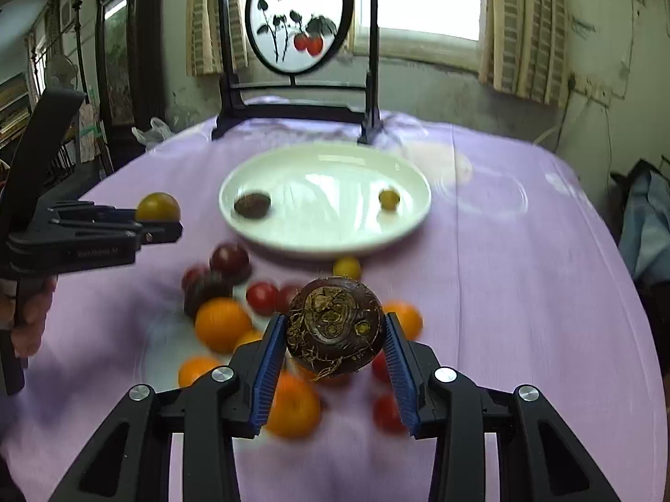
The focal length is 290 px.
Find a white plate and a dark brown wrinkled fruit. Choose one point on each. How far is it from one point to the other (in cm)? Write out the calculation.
White plate: at (324, 187), depth ≈ 38.3 cm
Dark brown wrinkled fruit: at (334, 328), depth ≈ 10.5 cm
Offset in the image plane ≈ 11.2 cm
Depth offset = 38.3 - 10.5 = 27.8 cm
Total distance = √(offset in the image plane² + depth offset²) = √(11.2² + 27.8²) = 30.0 cm
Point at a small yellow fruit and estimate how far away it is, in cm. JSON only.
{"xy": [345, 267], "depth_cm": 25.4}
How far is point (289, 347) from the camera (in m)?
0.11
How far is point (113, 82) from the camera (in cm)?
113.6
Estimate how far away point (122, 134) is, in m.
1.34
